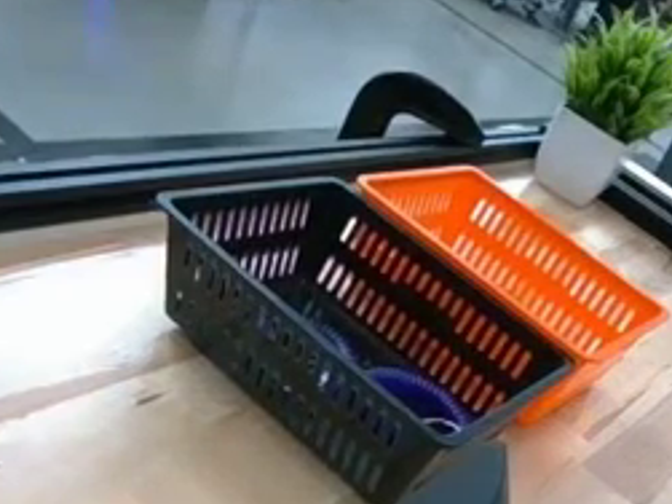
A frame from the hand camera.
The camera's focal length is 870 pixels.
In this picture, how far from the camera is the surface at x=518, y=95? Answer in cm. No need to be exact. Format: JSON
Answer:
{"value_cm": 406}
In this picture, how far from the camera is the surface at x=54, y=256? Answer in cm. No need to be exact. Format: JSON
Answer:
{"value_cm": 40}
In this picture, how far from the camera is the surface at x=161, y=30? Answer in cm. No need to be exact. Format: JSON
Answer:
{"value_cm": 309}
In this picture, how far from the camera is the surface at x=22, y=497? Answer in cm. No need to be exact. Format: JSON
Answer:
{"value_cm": 29}
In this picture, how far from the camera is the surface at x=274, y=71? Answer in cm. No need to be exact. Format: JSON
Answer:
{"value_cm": 318}
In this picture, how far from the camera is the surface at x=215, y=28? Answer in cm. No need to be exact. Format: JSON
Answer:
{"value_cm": 333}
